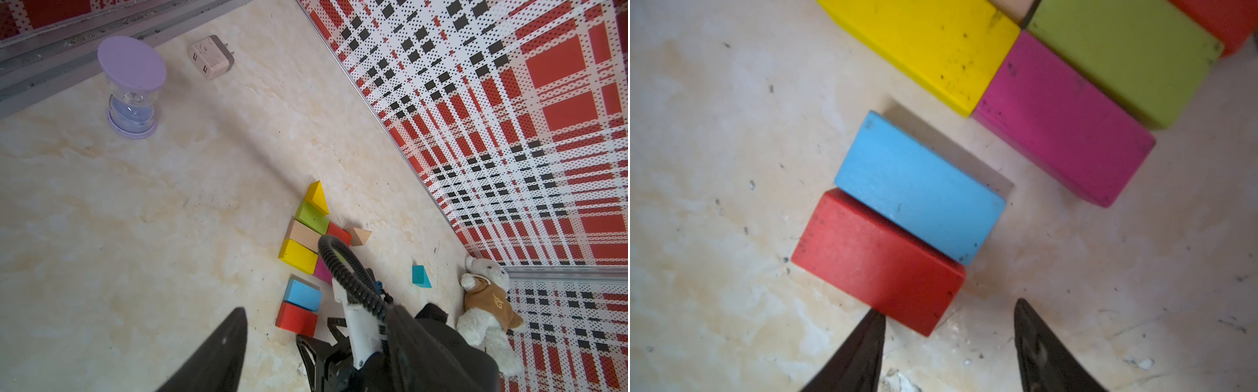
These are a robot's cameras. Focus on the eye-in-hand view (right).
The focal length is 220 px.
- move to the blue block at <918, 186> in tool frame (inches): 0 to the left; 2 up; 0 forward
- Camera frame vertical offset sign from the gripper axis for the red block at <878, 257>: up
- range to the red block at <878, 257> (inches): 3
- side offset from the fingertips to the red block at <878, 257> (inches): 1 to the left
